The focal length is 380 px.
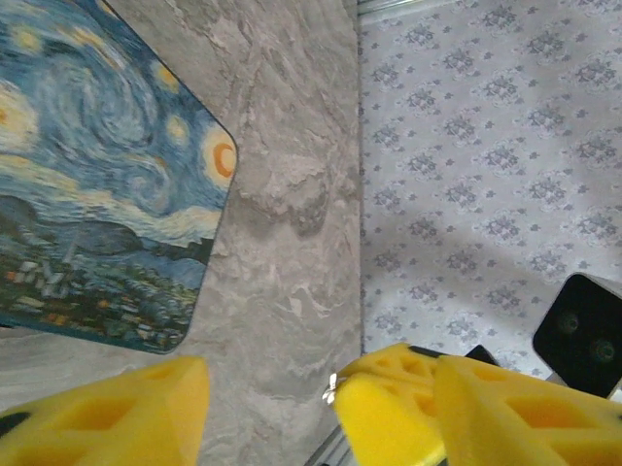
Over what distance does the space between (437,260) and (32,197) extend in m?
0.629

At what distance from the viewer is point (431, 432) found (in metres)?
0.116

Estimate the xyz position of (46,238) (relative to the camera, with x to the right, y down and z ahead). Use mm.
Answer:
(-96, 2, 134)

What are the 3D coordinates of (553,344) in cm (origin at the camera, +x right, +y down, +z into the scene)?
(10.4, 4.8, 16.5)

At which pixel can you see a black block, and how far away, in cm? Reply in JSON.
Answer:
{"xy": [583, 335], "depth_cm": 15.4}

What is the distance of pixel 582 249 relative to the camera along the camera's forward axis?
57.9 centimetres

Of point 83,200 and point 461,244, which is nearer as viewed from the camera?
point 83,200

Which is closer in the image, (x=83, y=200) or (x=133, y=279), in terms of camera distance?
(x=83, y=200)

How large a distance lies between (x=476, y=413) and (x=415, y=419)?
5.7cm

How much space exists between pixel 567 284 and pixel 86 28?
225 mm

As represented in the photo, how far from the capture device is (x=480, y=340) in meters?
0.643

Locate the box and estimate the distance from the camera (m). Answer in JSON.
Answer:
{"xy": [98, 175], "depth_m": 0.152}

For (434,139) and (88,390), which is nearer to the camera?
(88,390)

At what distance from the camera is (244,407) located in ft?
1.188

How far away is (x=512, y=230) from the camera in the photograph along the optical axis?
2.038 ft

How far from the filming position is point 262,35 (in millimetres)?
394

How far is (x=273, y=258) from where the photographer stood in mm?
411

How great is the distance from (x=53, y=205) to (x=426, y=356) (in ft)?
0.508

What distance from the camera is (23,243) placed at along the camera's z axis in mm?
128
